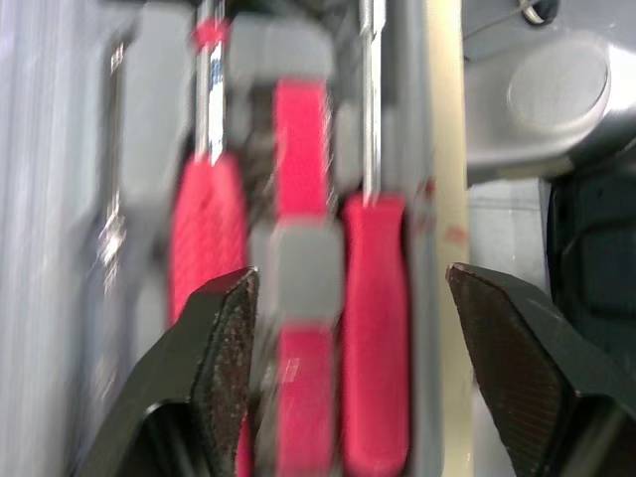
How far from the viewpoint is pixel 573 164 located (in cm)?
26.6

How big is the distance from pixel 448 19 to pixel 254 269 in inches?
4.49

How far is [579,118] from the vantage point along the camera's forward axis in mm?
245

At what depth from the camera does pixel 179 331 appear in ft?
0.226

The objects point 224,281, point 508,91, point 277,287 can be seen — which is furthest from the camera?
point 508,91

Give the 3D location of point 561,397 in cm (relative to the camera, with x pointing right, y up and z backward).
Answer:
(3.7, -2.4, -5.9)

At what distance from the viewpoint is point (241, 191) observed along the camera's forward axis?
4.58 inches

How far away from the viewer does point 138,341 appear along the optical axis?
10.9 cm

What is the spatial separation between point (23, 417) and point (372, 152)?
12.3 centimetres

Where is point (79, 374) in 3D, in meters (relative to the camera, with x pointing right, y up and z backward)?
(-0.066, -0.037, -0.105)

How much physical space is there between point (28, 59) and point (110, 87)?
0.022 meters

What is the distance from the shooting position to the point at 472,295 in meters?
0.091

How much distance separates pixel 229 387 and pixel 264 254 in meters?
0.049

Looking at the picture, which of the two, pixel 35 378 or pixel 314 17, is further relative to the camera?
pixel 314 17

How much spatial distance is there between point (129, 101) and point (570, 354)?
0.405 ft

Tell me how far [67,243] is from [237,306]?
6.0cm

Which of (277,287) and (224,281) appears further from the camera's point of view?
(277,287)

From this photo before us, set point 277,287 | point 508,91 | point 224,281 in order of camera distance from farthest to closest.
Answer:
point 508,91 → point 277,287 → point 224,281

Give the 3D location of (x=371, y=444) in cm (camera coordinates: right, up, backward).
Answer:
(1.4, -6.0, -11.3)

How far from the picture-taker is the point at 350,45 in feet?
0.428

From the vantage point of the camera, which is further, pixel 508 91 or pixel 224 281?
pixel 508 91

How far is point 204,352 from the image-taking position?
0.211ft

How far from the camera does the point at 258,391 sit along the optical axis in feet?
0.369
